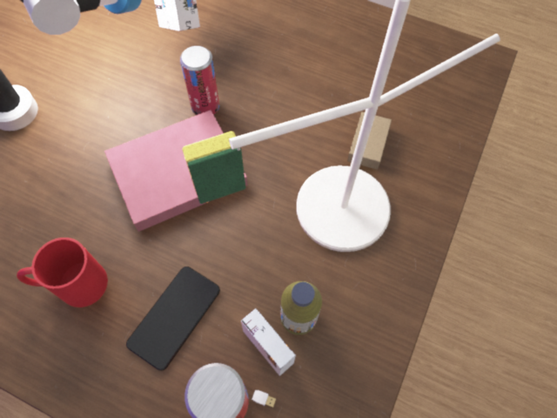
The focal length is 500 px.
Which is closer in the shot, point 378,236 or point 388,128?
point 378,236

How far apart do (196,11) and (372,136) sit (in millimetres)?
377

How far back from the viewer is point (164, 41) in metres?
1.006

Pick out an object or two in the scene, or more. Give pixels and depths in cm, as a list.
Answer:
- box [268, 341]: 67.6 cm
- can [216, 393]: 60.8 cm

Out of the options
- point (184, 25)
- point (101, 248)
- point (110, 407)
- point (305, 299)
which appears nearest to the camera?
point (305, 299)

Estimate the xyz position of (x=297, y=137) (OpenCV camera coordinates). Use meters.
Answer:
(0.034, -0.131, 0.907)

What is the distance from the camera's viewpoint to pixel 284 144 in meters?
0.899

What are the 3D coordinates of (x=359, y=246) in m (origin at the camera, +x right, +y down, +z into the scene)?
(0.131, 0.061, 0.800)

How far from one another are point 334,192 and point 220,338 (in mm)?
304

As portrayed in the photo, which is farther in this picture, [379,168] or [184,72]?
[379,168]

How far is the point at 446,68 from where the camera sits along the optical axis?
1.885 ft

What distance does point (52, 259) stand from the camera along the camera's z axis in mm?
735

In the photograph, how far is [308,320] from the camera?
2.216 feet

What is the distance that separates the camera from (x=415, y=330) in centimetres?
75.4

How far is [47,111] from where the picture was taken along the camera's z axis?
3.040 ft

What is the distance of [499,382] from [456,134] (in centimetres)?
107.5

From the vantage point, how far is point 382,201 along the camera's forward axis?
0.835 meters

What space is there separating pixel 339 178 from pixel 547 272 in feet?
4.295
